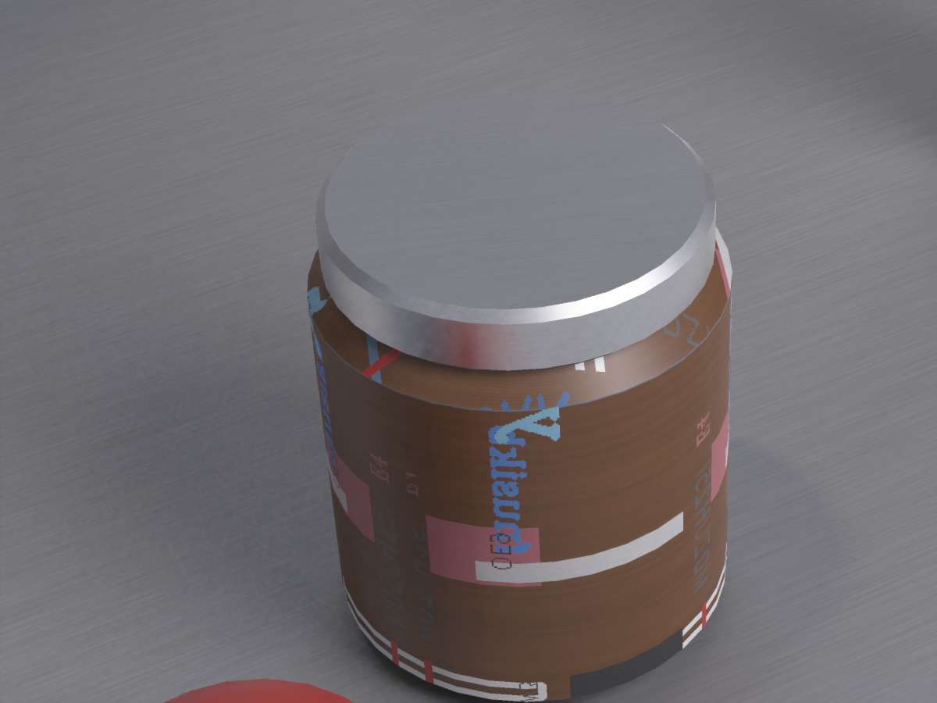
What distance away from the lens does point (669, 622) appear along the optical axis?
489mm

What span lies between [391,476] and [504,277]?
0.051 meters

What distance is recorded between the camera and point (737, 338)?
0.590 metres

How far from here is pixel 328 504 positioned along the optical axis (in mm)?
549

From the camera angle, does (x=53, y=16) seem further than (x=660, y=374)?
Yes

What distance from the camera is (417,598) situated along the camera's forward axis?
1.574ft

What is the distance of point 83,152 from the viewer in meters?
0.673

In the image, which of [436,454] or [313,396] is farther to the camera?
[313,396]

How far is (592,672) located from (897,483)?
0.102m

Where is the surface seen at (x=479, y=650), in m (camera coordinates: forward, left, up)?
(0.481, -0.002, -0.062)

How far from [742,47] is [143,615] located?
0.279 m

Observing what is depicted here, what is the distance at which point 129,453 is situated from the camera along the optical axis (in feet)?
1.863

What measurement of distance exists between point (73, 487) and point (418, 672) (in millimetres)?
112

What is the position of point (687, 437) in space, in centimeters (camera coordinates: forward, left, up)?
(46.2, -4.4, -1.7)

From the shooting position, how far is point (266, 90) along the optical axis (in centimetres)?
69.5

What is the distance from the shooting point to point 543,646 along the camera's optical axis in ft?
1.570

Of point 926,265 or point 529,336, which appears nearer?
point 529,336
